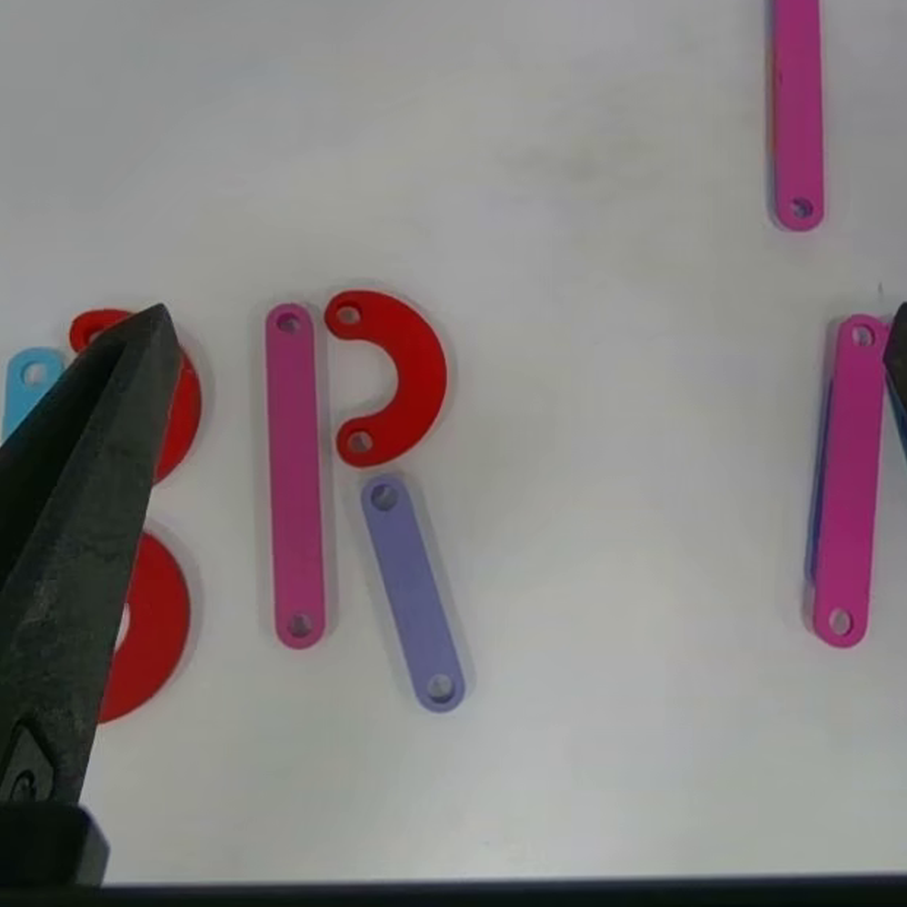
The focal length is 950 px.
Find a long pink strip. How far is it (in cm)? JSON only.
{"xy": [292, 400], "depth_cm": 35.8}
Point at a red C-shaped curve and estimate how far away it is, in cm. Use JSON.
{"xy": [370, 317], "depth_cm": 37.2}
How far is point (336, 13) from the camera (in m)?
0.413
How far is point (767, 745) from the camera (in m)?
0.342
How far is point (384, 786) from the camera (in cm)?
32.9
